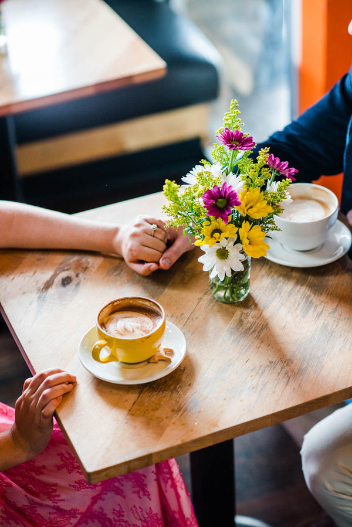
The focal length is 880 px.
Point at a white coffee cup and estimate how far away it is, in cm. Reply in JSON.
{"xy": [307, 217], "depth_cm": 140.0}
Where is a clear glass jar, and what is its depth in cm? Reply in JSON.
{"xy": [232, 285], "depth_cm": 130.7}
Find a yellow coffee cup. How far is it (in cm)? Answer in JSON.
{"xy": [129, 329], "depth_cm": 121.1}
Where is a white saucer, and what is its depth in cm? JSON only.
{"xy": [133, 370], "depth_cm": 120.6}
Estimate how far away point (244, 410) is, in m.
1.150
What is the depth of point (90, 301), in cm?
134.4
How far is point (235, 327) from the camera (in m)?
1.281
